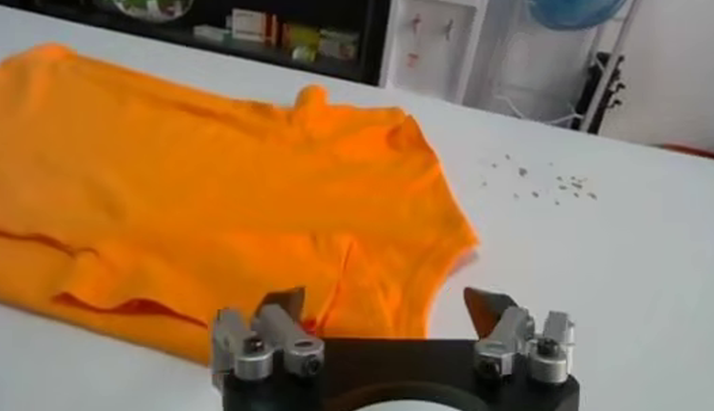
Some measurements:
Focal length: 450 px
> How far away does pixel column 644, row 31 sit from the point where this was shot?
That's 1.59 meters.
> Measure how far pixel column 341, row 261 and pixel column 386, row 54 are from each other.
Approximately 1.31 meters.
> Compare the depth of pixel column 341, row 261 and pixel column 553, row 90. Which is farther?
Pixel column 553, row 90, it's more distant.
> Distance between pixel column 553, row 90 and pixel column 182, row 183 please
Estimated: 1.74 meters.
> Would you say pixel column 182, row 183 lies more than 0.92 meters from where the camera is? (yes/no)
No
